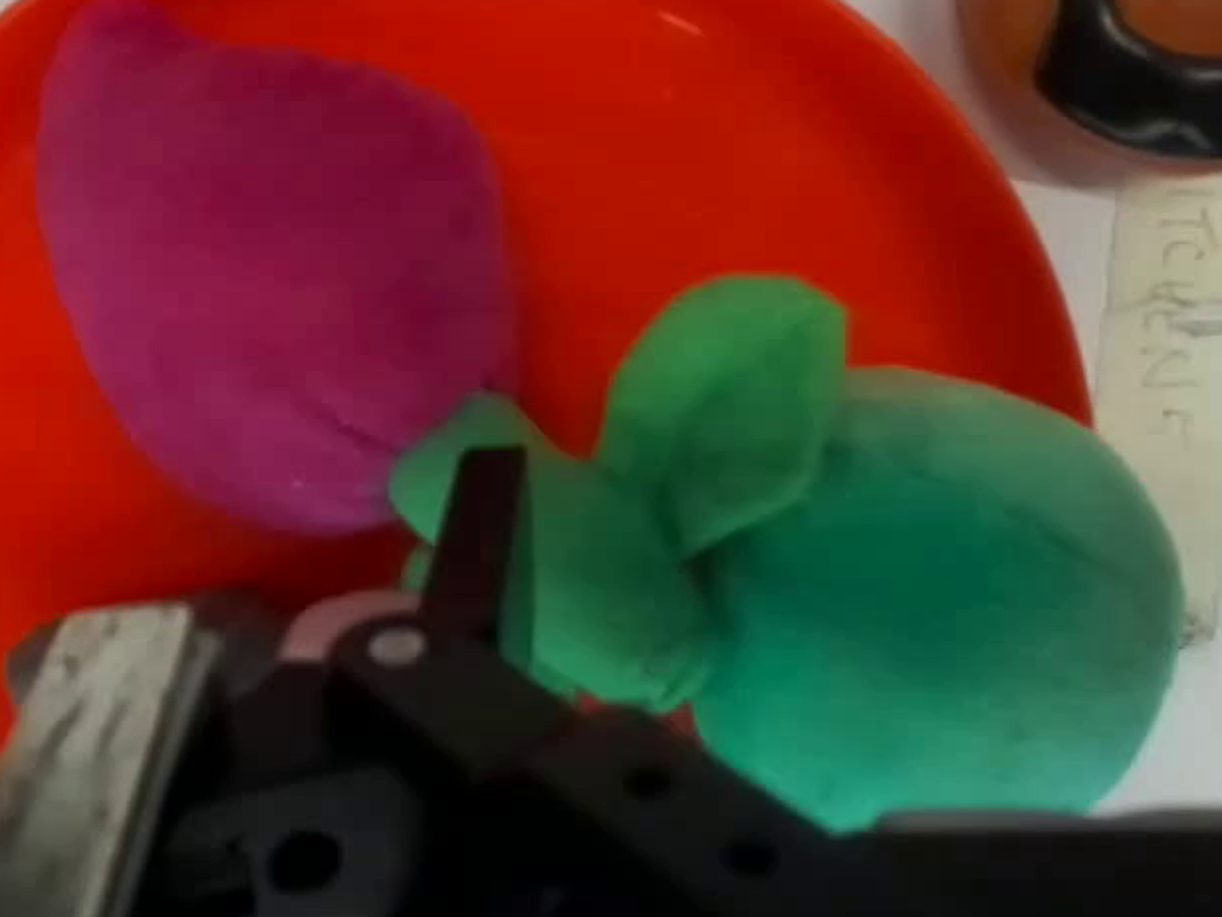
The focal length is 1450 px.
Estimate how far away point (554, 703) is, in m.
0.10
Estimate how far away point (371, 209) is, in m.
0.18
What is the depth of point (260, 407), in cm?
17.7
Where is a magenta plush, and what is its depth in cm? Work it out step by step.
Pixel: (268, 213)
Opposite edges: (41, 215), (513, 354)
Apparent size = sqrt((513 - 41)^2 + (354 - 215)^2) = 492 px
Physical size ≈ 6.1 cm
Depth = focal length * physical size / apparent size = 1450 * 6.1 / 492 = 18.0 cm
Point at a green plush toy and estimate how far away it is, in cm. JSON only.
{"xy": [852, 550], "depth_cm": 17.4}
